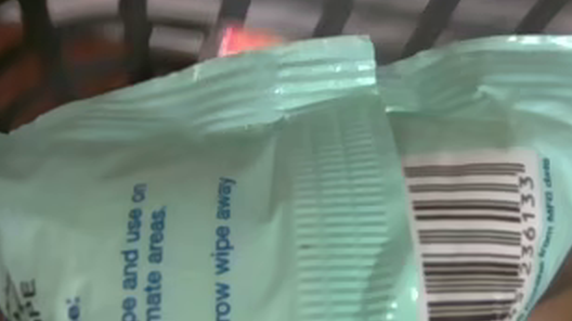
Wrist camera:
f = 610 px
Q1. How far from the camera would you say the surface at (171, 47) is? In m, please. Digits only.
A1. 0.241

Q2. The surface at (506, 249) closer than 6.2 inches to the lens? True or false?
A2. True

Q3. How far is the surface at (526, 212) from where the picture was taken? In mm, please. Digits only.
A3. 84

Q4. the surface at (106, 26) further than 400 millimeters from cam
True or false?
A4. False

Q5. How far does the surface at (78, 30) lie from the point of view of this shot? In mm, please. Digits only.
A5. 225

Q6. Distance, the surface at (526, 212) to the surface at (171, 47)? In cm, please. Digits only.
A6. 18.3

